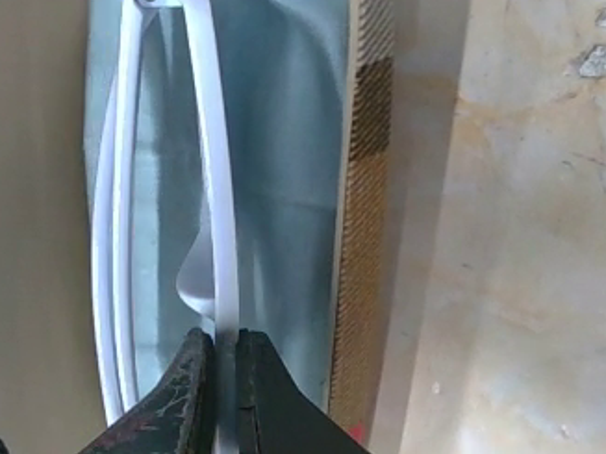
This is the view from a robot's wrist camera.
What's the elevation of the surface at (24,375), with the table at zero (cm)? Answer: About 6.1 centimeters
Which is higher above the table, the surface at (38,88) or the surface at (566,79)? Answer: The surface at (38,88)
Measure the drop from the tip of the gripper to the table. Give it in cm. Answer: About 3.1 centimeters
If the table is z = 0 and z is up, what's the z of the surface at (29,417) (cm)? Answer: About 6.1 centimeters
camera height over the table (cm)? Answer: About 13.3 centimeters
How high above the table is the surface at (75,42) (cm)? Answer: About 4.3 centimeters
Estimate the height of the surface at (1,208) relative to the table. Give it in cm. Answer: About 6.3 centimeters
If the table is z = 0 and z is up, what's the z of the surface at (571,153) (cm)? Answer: About 0.0 centimeters
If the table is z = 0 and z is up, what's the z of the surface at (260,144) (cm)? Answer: About 1.9 centimeters
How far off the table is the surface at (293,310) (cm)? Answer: About 1.8 centimeters
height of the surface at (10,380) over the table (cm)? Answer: About 6.5 centimeters
